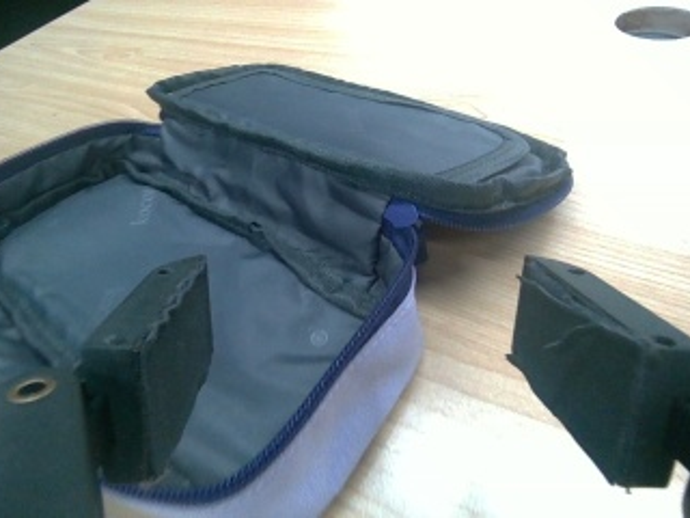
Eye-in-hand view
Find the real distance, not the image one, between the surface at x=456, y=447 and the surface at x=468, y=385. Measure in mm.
22
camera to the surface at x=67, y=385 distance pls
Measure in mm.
63
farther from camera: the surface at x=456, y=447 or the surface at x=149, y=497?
surface at x=456, y=447
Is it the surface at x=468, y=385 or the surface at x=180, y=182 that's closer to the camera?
surface at x=468, y=385
